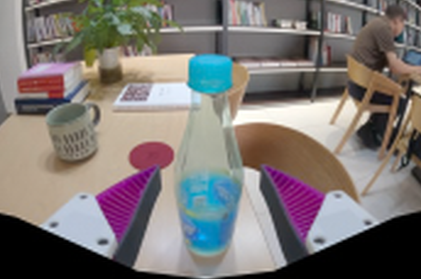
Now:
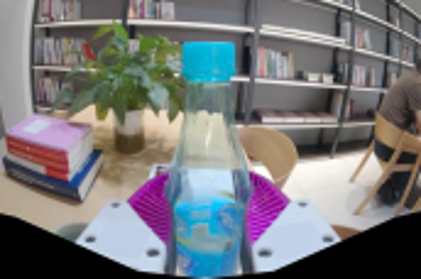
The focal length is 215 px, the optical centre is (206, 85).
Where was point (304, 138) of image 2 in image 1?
[284, 83]
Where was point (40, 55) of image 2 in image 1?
[32, 34]
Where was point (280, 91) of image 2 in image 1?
[256, 40]
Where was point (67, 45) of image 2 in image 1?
[56, 20]
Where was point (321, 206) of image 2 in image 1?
hidden
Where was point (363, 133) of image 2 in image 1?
[344, 79]
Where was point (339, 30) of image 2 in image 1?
out of view
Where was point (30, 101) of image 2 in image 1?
hidden
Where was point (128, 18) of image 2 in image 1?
out of view
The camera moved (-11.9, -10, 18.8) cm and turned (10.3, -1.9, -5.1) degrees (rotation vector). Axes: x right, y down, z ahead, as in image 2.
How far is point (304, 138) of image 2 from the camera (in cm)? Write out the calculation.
Match in image 1: (284, 83)
Lens distortion: too large to triangulate
Depth ~ 229.9 cm
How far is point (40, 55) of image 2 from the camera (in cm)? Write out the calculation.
Match in image 1: (32, 34)
Lens distortion: too large to triangulate
Depth ~ 173.9 cm
